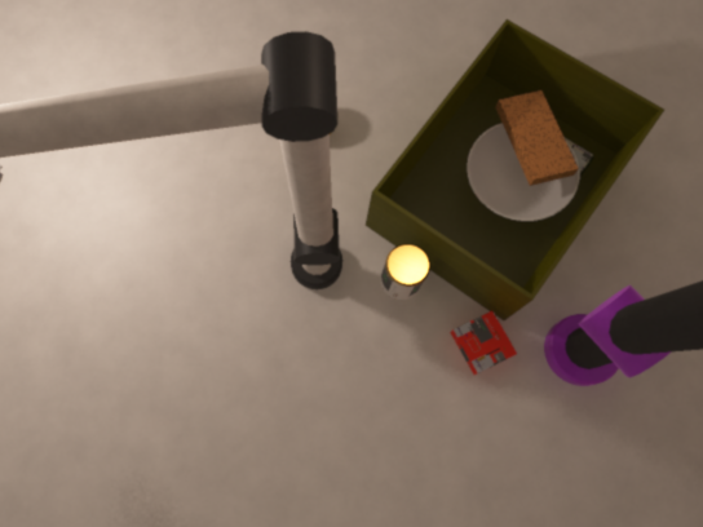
A straight line from the box near 483,342 to the surface at 516,129 would be 0.38 m long.
The box near 483,342 sits 1.21 m from the camera.
The depth of the can near 405,271 is 1.15 m.
distance from the can near 405,271 to the surface at 693,297 is roughly 0.50 m
